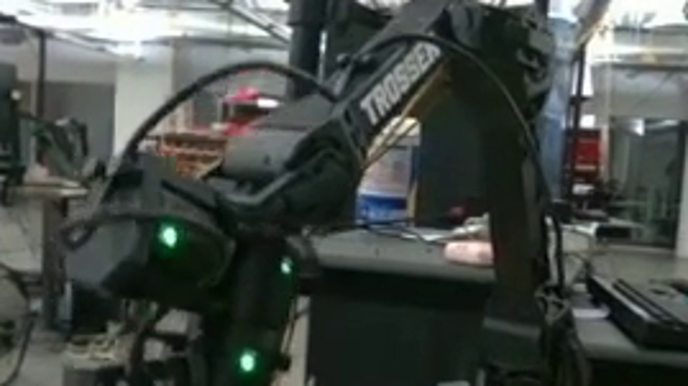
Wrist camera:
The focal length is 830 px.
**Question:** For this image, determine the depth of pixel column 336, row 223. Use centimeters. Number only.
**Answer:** 48.5

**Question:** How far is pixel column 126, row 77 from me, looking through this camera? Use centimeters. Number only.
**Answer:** 544.2

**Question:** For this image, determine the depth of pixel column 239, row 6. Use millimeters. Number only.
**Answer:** 5186

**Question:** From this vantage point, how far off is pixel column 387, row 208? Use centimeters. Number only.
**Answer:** 162.2

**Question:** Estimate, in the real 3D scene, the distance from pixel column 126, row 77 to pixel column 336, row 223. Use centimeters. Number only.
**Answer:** 519.0

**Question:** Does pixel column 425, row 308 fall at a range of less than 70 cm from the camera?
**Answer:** nope

